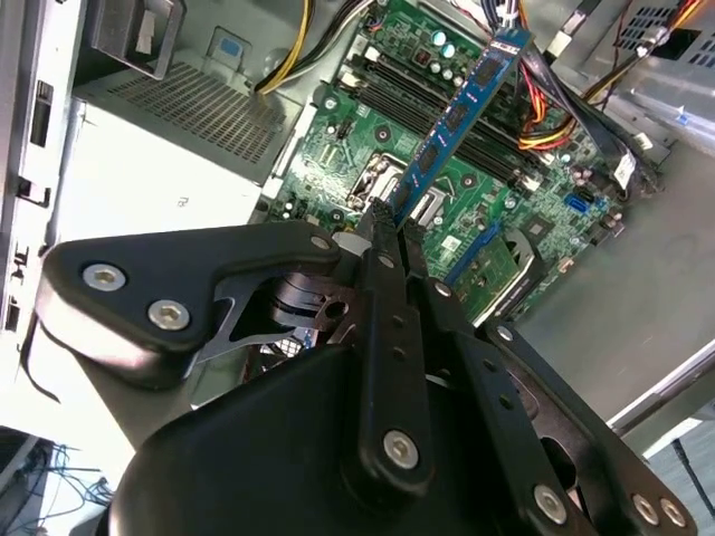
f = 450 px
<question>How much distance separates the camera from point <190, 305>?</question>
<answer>Judging by eye, point <190, 305> is 7.6 cm from the camera.</answer>
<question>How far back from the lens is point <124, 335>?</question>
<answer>The scene depth at point <124, 335> is 6.6 cm.</answer>
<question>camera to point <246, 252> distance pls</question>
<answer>The camera sees point <246, 252> at a depth of 9.5 cm.</answer>
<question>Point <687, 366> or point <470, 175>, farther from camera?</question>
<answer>Of point <687, 366> and point <470, 175>, the camera is farther from point <470, 175>.</answer>
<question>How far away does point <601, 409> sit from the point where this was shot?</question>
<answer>The distance between the camera and point <601, 409> comes out to 29.1 cm.</answer>
